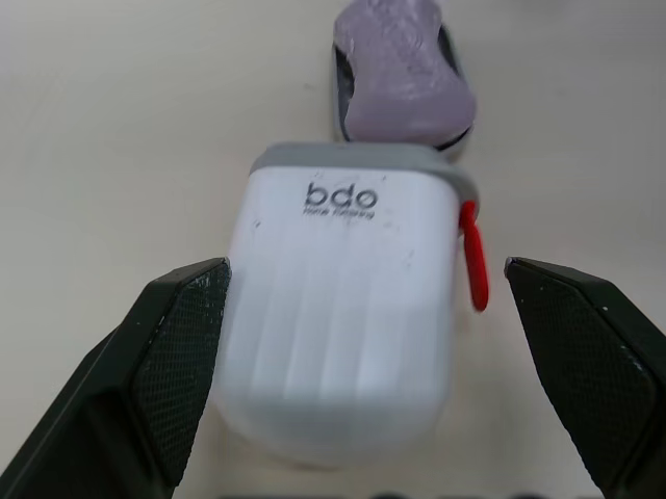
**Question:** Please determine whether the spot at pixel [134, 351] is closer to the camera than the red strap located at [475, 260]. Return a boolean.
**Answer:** True

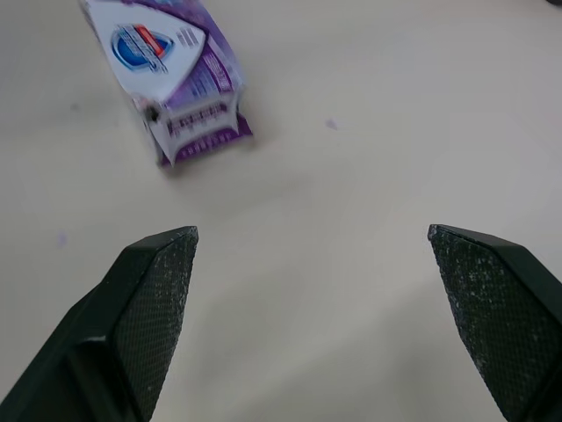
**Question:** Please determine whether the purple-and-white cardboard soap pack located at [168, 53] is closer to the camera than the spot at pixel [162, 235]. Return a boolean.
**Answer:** False

